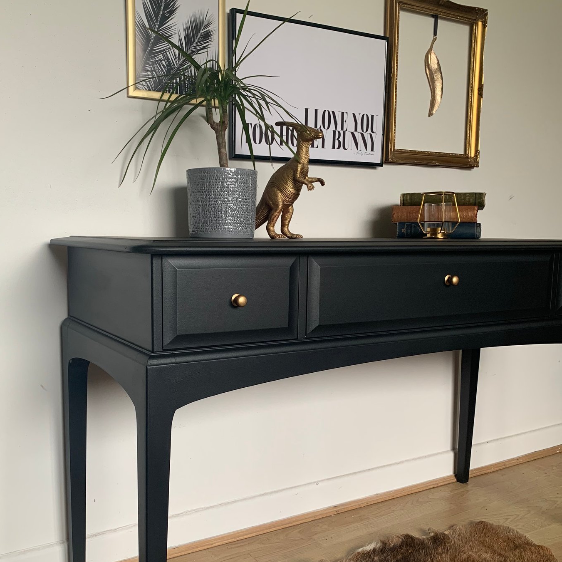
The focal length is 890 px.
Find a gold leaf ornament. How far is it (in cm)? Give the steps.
Pixel: (434, 77)
Opposite edges: (433, 114), (434, 33)
Size in the image = √((434 - 433)² + (114 - 33)²) = 81 px
Real size ≈ 21.2 cm
Distance = focal length · real size / size in the image = 890 · 21.2 / 81 = 232.9 cm
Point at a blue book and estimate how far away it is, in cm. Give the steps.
Pixel: (454, 235)
Opposite edges: (397, 230), (481, 231)
Size in the image = √((481 - 397)² + (231 - 230)²) = 84 px
Real size ≈ 20.2 cm
Distance = focal length · real size / size in the image = 890 · 20.2 / 84 = 214.0 cm
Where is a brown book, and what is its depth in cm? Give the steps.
Pixel: (414, 213)
Opposite edges: (392, 213), (476, 212)
Size in the image = √((476 - 392)² + (213 - 212)²) = 84 px
Real size ≈ 20.4 cm
Distance = focal length · real size / size in the image = 890 · 20.4 / 84 = 216.1 cm
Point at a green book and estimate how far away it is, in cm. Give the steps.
Pixel: (439, 198)
Opposite edges: (399, 198), (485, 199)
Size in the image = √((485 - 399)² + (199 - 198)²) = 86 px
Real size ≈ 20.4 cm
Distance = focal length · real size / size in the image = 890 · 20.4 / 86 = 211.1 cm
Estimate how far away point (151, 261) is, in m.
1.516
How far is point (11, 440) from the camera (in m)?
1.921
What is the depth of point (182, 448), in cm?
210.3
